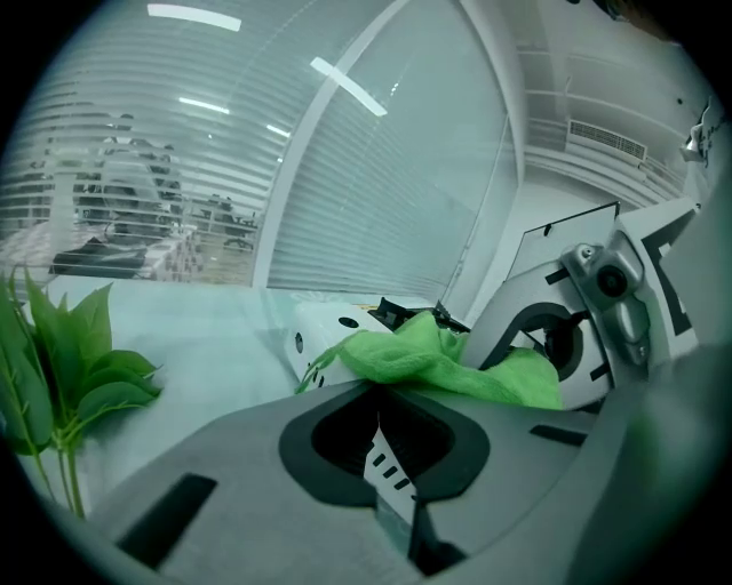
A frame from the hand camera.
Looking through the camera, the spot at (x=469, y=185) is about 76.9 cm away.
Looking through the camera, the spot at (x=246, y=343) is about 19.6 cm away.
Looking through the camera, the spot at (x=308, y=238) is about 41.1 cm away.
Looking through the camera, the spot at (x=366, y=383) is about 9.7 cm away.
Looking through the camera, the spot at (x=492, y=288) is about 153.4 cm away.
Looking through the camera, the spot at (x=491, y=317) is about 9.5 cm away.
